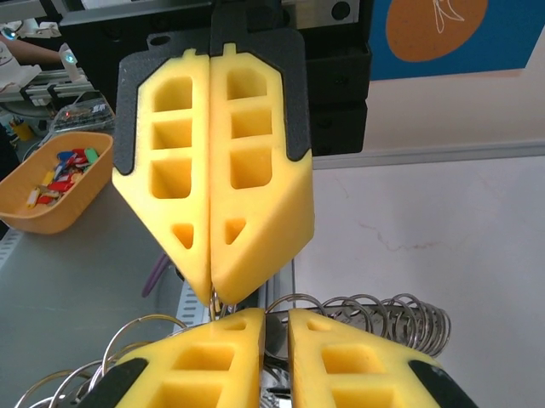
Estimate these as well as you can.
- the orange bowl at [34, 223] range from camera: 581 millimeters
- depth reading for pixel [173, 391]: 59 millimeters
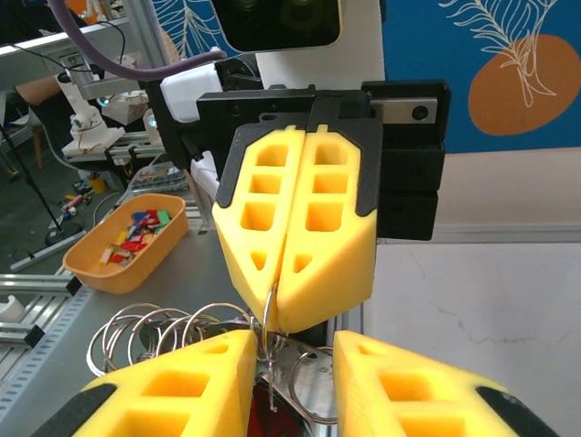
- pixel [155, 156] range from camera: 1135 millimeters
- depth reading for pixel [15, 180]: 3135 millimeters
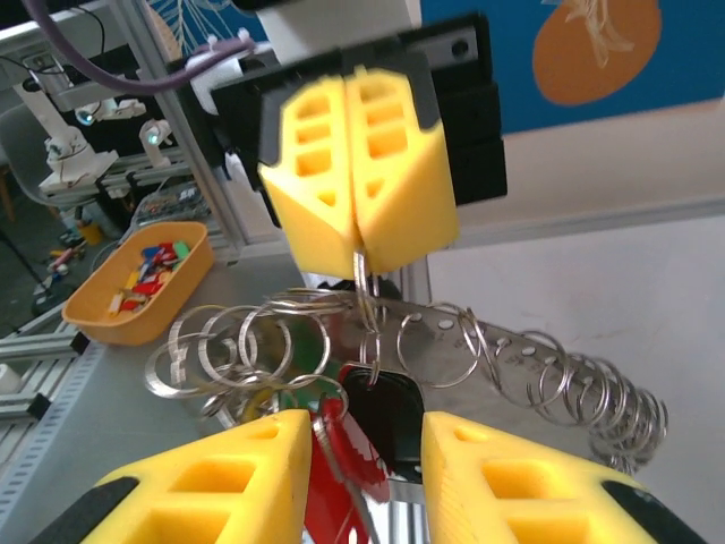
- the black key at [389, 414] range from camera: 114 millimeters
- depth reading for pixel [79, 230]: 2698 millimeters
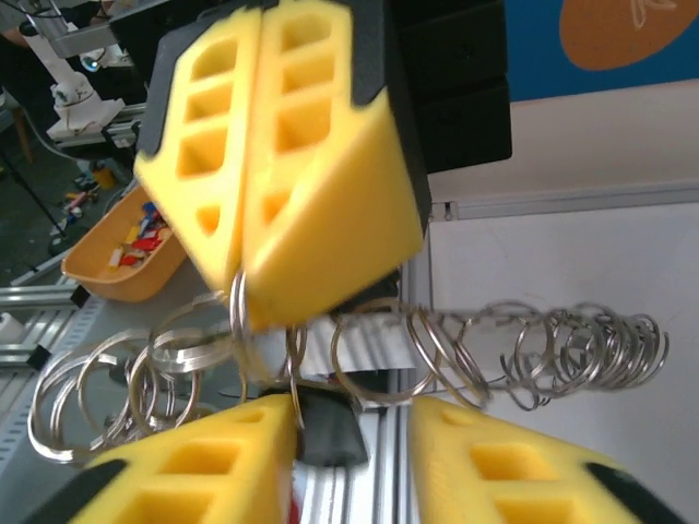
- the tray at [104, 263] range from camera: 710 millimeters
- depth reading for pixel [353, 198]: 68 millimeters
